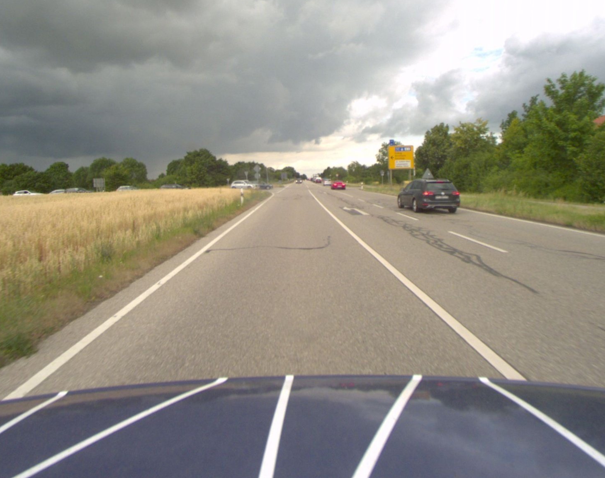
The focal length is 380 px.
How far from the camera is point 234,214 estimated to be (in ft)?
53.2

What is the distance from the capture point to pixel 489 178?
3280cm

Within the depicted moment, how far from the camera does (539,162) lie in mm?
25998

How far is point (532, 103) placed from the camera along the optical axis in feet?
131

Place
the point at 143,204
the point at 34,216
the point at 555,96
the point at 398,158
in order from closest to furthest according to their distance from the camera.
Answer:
the point at 34,216
the point at 143,204
the point at 555,96
the point at 398,158

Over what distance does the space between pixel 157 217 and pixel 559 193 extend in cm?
2338

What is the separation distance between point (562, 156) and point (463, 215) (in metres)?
14.7

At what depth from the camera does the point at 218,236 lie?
11.2 metres

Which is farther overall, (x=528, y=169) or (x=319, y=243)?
(x=528, y=169)

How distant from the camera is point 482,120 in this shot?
38840 millimetres

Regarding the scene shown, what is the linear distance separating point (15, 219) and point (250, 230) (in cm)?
625

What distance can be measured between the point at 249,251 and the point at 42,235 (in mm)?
4155

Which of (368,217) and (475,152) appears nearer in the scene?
(368,217)

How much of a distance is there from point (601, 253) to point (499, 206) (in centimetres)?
1095

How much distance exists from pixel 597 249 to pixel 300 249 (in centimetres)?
686

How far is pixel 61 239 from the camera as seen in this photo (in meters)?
7.23

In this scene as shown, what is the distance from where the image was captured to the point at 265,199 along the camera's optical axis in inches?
1138

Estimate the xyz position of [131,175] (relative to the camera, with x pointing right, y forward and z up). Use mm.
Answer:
(-35104, 74917, 13067)

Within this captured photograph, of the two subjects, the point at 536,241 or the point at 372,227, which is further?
the point at 372,227

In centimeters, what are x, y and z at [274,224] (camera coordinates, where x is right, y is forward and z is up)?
(-108, 1424, 61)

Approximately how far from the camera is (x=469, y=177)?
1434 inches

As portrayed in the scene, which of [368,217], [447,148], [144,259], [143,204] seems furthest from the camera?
[447,148]

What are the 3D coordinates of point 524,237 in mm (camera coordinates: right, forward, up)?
(6124, 10766, 85)
